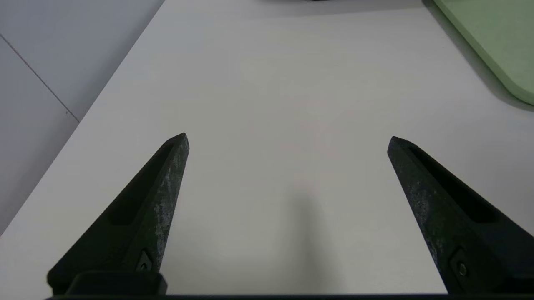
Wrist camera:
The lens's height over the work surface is 17.9 centimeters.
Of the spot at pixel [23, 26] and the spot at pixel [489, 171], the spot at pixel [489, 171] is lower.
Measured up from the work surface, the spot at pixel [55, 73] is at 4.1 centimeters.
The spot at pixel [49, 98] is 2.9 centimeters above the work surface.
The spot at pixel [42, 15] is 8.5 centimeters above the work surface.
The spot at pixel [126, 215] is 11.3 centimeters above the work surface.
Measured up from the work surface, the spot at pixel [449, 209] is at 10.1 centimeters.
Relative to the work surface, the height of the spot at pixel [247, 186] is 0.0 centimeters.
